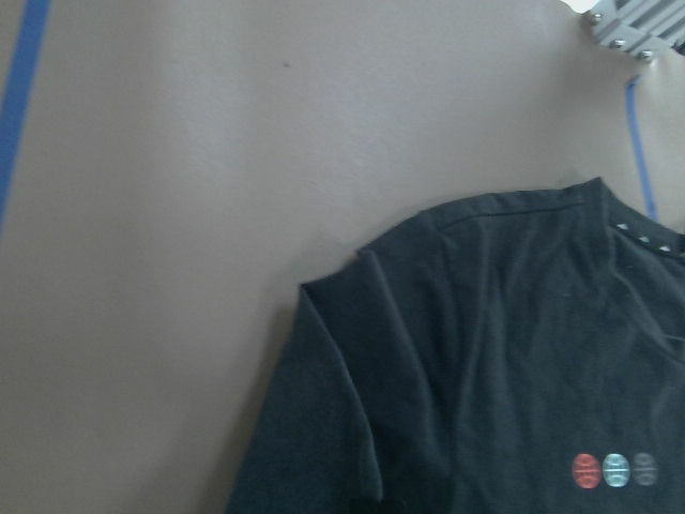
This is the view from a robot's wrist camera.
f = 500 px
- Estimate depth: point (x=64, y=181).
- It's about 0.210 metres away.
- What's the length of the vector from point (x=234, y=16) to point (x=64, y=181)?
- Straight line: 0.129 metres.
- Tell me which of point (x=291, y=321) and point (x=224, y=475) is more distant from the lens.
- The farther one is point (x=291, y=321).
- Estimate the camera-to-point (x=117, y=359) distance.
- Depth: 0.198 metres.
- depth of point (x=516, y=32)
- Looks like 0.360 metres.
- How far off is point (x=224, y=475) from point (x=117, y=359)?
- approx 0.064 metres
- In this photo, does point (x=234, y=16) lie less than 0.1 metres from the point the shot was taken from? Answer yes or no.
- no
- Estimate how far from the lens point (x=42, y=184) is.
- About 0.206 metres from the camera.
